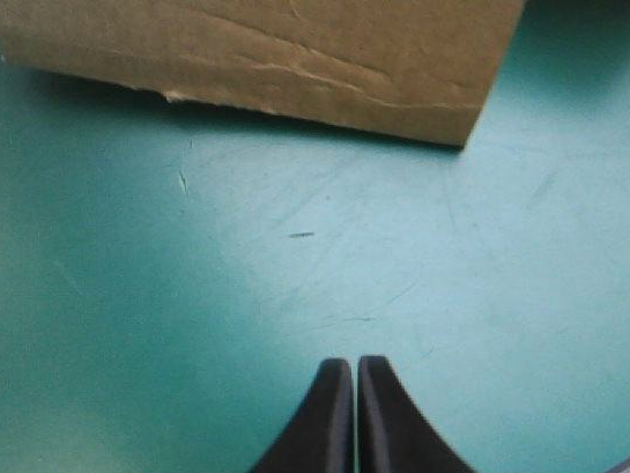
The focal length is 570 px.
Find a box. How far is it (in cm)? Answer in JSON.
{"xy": [275, 52], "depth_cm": 19.8}
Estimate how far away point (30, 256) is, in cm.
20.8
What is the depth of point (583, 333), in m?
0.210
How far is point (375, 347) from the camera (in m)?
0.205
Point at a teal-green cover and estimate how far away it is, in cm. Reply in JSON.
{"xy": [217, 266], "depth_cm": 21.0}
